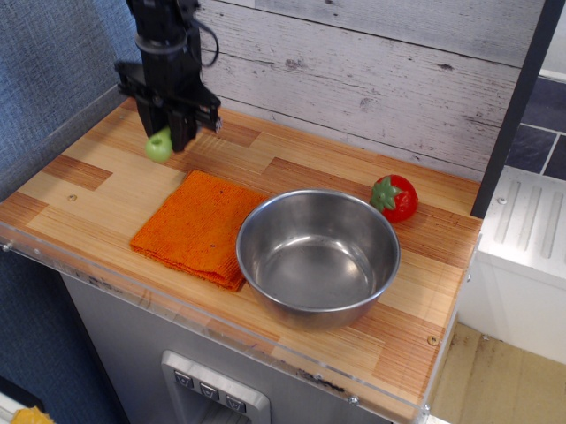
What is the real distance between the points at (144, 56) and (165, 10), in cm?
5.2
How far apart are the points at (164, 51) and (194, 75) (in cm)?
5.6
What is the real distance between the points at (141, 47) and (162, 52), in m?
0.017
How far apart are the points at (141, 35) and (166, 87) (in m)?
0.046
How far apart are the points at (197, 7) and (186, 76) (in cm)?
5.7
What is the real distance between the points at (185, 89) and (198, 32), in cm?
4.8
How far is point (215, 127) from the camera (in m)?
0.458
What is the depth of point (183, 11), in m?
0.393
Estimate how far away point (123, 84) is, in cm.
47.5
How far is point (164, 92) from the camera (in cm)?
44.5
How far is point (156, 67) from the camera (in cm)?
42.9
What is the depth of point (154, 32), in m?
0.404
